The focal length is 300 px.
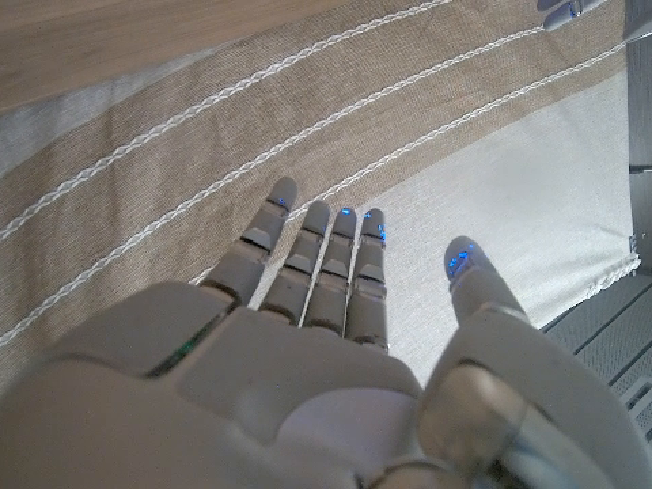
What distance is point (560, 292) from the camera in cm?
76.5

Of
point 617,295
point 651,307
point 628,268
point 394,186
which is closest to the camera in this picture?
point 394,186

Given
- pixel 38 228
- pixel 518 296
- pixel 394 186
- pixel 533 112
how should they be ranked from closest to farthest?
pixel 38 228
pixel 394 186
pixel 533 112
pixel 518 296

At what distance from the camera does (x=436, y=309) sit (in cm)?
67.0

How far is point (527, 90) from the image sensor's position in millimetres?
655

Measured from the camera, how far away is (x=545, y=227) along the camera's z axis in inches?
28.26

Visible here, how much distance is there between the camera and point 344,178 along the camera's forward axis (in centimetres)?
57.0

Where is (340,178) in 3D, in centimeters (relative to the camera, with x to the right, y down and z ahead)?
(2.9, -11.2, 56.8)

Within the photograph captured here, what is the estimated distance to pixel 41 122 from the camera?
0.45 m

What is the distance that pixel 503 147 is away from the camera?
65.4cm

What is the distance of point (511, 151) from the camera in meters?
0.66

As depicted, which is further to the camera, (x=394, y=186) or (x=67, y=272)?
(x=394, y=186)

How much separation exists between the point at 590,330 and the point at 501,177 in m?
1.35

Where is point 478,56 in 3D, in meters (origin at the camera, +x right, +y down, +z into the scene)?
(0.316, -0.357, 0.613)

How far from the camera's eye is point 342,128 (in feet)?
1.82

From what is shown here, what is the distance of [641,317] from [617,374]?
0.37 meters

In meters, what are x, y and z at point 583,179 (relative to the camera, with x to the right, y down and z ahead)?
(0.659, -0.153, 0.731)

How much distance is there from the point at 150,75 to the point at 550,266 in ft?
3.03

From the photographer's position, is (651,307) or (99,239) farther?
(651,307)

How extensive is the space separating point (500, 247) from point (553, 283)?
215 mm

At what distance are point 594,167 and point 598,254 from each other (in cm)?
22.3

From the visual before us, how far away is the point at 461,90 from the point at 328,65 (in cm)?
28.2

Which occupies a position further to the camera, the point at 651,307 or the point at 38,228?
the point at 651,307
